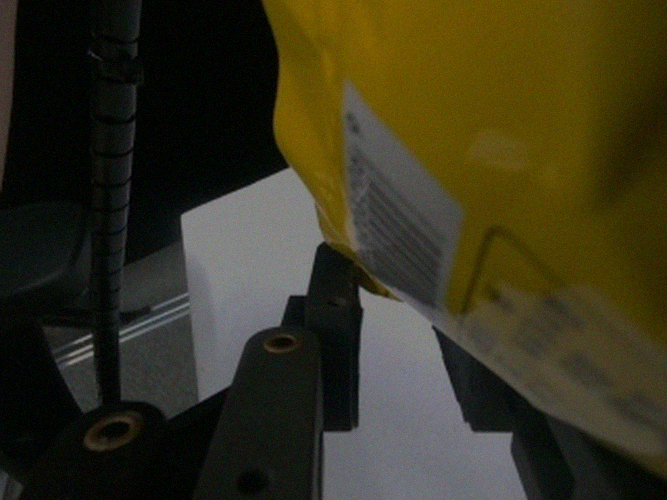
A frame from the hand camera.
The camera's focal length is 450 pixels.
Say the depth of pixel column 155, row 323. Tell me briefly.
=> The camera is 121.7 cm from pixel column 155, row 323.
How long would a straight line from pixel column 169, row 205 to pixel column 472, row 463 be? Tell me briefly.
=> The distance is about 105.0 cm.
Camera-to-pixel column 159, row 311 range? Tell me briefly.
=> Roughly 124.9 cm from the viewpoint.
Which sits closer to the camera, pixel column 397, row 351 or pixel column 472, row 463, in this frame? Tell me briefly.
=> Pixel column 472, row 463, it seems.
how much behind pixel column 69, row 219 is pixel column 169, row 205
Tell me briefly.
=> Pixel column 169, row 205 is farther by 84.7 cm.
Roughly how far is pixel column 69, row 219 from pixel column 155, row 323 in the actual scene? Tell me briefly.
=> Just about 101.9 cm.
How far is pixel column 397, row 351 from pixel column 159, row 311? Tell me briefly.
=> Estimated: 113.3 cm.
